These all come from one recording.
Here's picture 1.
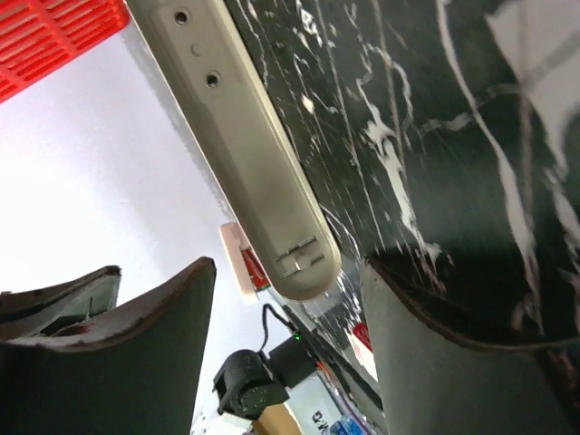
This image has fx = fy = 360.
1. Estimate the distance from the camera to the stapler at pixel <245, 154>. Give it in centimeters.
around 15 cm
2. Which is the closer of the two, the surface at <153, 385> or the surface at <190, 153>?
the surface at <153, 385>
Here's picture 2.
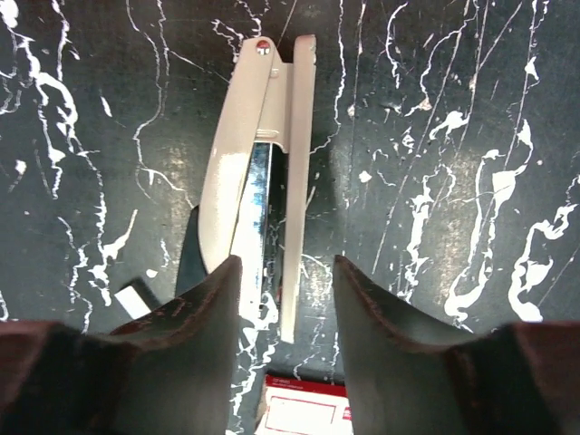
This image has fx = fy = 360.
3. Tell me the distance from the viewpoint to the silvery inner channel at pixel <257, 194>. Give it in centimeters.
around 18 cm
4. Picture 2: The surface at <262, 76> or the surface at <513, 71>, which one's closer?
the surface at <262, 76>
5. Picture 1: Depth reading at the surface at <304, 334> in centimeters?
around 53 cm
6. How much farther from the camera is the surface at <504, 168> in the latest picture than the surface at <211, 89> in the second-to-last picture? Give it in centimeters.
6 cm
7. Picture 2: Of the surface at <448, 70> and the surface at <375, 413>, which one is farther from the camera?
the surface at <448, 70>
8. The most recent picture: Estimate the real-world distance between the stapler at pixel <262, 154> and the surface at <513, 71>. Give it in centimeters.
around 14 cm
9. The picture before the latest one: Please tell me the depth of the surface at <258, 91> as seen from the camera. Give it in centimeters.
around 15 cm
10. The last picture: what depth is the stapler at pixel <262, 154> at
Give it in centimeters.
around 17 cm
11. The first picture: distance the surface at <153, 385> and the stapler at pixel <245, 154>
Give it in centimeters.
around 10 cm
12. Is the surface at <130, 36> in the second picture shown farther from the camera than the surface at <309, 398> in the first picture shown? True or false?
false
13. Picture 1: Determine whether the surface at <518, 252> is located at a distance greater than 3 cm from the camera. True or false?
true
